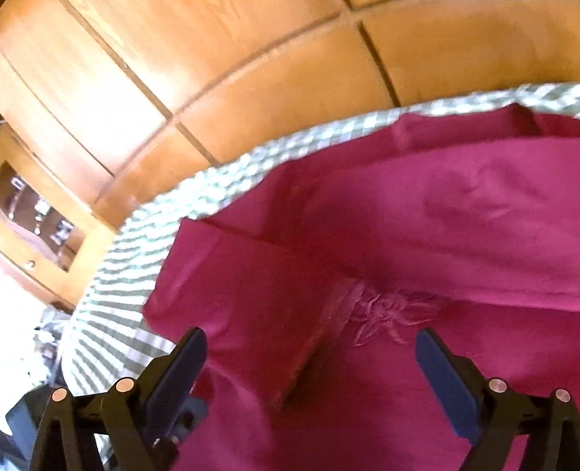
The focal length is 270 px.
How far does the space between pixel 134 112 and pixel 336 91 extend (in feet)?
1.450

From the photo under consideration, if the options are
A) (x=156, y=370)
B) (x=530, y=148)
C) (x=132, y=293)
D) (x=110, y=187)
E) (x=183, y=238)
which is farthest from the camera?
(x=110, y=187)

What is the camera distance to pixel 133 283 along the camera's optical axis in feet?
1.466

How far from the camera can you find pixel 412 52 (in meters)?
0.274

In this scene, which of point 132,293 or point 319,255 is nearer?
point 319,255

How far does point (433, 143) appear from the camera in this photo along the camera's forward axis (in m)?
0.209

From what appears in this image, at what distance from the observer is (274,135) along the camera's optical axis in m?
0.472

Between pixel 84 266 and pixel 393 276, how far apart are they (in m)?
1.886

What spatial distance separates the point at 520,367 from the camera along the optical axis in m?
0.087

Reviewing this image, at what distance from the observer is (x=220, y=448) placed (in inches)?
5.69

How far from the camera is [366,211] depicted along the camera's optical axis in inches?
7.45

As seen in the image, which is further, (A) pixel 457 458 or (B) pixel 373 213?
(B) pixel 373 213

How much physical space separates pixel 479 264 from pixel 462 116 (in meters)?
0.173

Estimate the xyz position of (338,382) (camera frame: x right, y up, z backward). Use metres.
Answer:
(0.028, -0.088, -0.142)

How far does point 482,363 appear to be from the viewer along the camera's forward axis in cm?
10.3

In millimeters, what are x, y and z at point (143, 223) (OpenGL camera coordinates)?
(-363, 36, -596)

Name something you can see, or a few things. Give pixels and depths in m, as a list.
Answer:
- embroidery (381, 315): 0.154 m
- magenta garment (398, 237): 0.168 m

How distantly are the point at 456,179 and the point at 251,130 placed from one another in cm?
40.3
